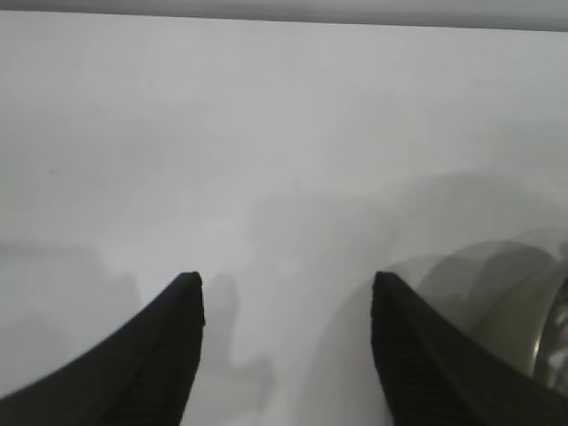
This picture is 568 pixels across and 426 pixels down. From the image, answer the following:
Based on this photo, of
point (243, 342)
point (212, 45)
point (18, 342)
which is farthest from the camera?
point (212, 45)

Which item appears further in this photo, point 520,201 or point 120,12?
point 520,201

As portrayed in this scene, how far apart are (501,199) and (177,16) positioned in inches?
10.57

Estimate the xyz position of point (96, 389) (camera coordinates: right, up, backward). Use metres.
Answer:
(-0.029, -0.028, -0.069)

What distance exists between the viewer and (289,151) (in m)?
0.291

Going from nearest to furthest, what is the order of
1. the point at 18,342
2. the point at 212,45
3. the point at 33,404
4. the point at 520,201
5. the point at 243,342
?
the point at 33,404 → the point at 18,342 → the point at 243,342 → the point at 212,45 → the point at 520,201

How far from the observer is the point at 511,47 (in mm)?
415

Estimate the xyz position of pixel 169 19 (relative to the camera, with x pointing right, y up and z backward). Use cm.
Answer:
(-7.4, 11.1, -28.1)

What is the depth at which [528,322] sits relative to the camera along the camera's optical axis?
9.00 inches

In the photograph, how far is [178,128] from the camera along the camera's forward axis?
265 mm

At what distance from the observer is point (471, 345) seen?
0.285ft

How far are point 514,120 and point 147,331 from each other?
380 mm

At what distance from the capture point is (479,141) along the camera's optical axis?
0.363 metres

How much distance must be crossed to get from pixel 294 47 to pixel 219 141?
0.093m

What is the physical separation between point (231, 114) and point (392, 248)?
13.5 centimetres

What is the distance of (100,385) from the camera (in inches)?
2.76

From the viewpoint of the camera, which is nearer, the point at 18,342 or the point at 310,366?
the point at 18,342

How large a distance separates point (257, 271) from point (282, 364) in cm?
5.2

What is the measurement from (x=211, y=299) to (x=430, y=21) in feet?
0.974

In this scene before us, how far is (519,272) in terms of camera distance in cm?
34.0

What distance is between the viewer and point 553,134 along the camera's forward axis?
402 mm

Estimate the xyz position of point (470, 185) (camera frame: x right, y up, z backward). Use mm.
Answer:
(136, 11, -345)

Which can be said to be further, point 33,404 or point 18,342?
point 18,342
